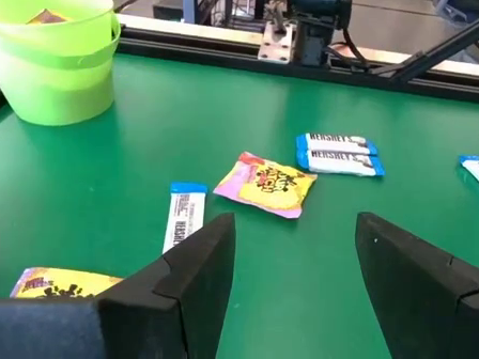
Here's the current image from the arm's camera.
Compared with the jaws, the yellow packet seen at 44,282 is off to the left.
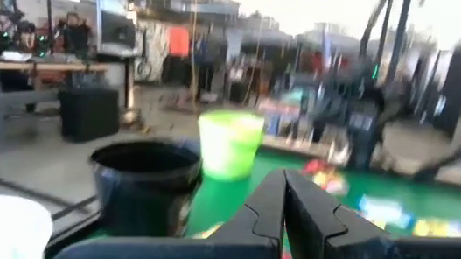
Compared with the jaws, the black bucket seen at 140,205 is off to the left.
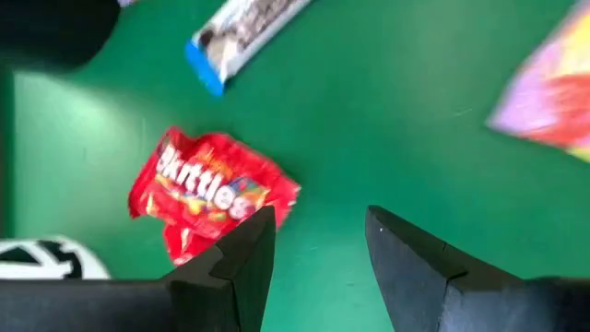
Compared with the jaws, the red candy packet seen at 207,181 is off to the left.
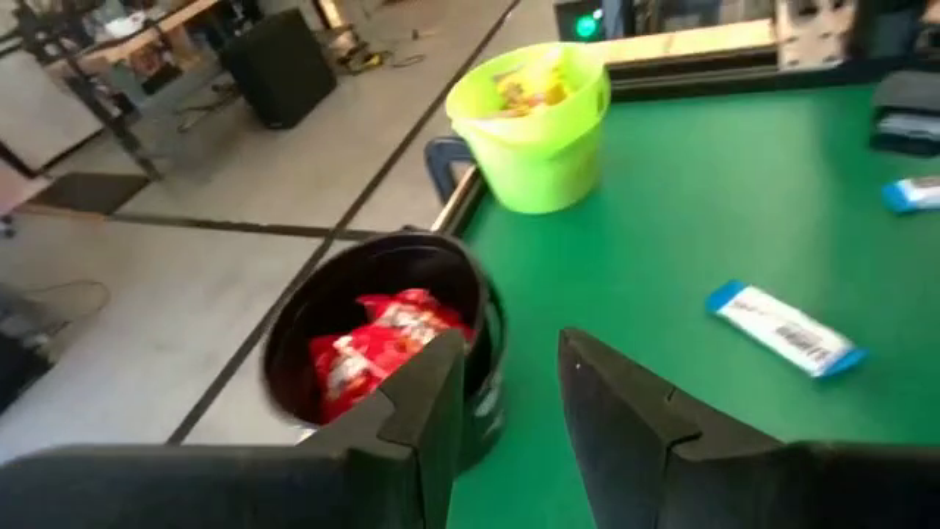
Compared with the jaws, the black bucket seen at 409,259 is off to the left.
